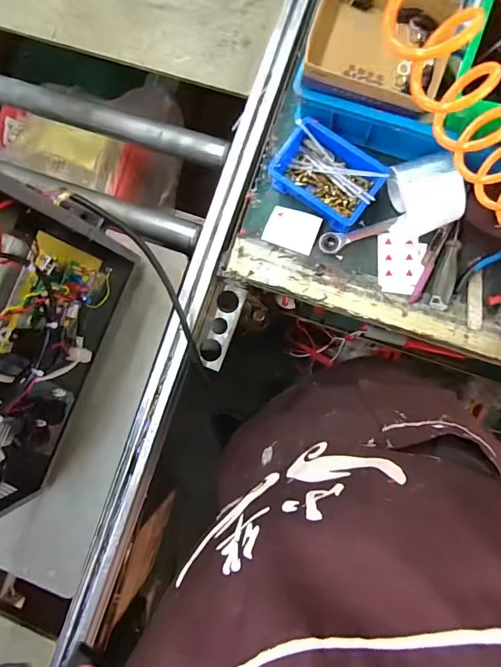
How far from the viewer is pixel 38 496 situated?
26.06 inches

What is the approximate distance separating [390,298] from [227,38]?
0.503 metres

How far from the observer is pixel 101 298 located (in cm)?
64.4

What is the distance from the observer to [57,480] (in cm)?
66.7

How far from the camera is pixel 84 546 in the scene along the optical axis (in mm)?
662

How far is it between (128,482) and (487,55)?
80.6 centimetres

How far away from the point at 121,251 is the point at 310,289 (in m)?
0.285

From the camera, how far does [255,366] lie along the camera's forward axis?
1.302 meters

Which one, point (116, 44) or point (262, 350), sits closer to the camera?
point (116, 44)

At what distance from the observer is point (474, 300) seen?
0.575 metres

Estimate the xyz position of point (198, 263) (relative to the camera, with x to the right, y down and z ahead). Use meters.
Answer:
(-0.085, -0.115, 0.646)

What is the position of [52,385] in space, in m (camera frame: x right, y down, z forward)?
(-0.310, 0.081, 0.613)

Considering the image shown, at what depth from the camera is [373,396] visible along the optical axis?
0.468m

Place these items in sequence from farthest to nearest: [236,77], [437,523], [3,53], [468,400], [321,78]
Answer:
[3,53], [468,400], [236,77], [321,78], [437,523]

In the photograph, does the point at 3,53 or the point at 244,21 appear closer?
the point at 244,21

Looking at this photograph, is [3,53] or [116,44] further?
[3,53]

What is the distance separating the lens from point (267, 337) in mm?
1294

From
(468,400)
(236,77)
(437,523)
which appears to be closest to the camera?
(437,523)

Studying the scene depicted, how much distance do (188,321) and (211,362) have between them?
8.9cm

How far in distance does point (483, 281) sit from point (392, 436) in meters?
0.330

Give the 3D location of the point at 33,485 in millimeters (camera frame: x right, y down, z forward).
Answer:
(-352, 247, 638)

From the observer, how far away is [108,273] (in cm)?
64.3

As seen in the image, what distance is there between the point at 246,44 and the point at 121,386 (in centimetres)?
60.0
